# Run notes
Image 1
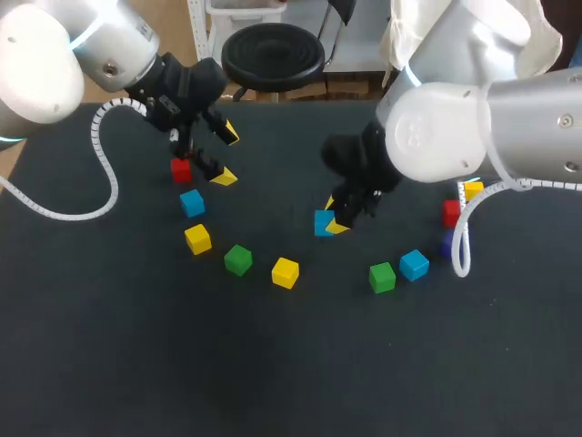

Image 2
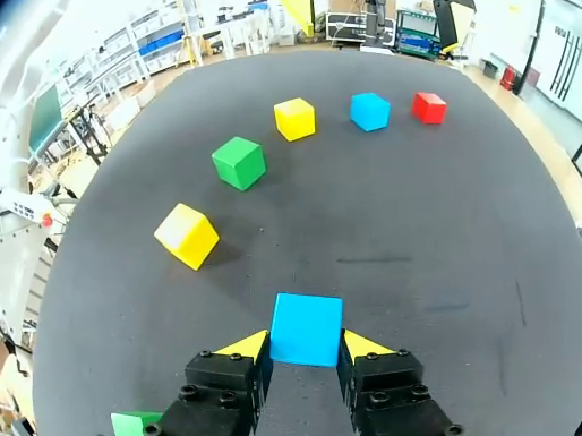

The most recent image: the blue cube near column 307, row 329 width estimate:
1.2 inches
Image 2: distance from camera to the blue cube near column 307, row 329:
3.9 inches
